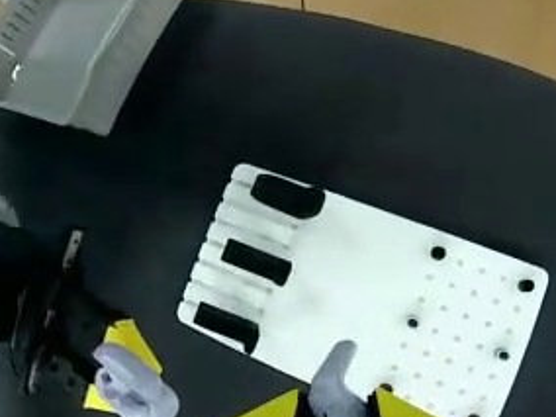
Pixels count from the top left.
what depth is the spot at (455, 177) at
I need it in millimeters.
approx. 333mm
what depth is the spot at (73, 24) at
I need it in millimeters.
approx. 558mm
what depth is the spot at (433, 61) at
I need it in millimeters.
approx. 368mm
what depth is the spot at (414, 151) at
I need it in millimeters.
approx. 350mm
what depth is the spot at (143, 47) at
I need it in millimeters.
approx. 465mm
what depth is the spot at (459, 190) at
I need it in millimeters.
approx. 329mm
